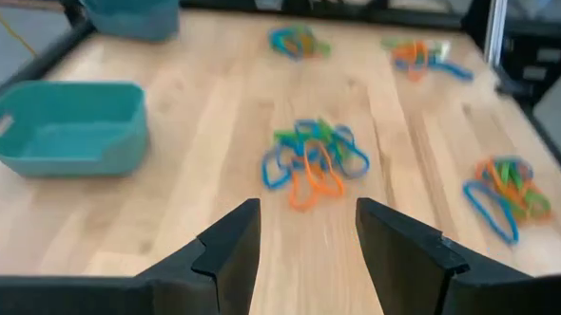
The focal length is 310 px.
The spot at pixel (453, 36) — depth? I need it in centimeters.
62.9 cm.

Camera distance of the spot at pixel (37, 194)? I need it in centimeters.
31.7 cm.

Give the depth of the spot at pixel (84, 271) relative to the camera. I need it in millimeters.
266 mm.

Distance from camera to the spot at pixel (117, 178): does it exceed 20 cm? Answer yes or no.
Yes.

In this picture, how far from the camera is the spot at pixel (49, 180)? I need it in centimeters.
33.1 cm.

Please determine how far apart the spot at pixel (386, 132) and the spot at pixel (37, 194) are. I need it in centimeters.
41.6 cm.

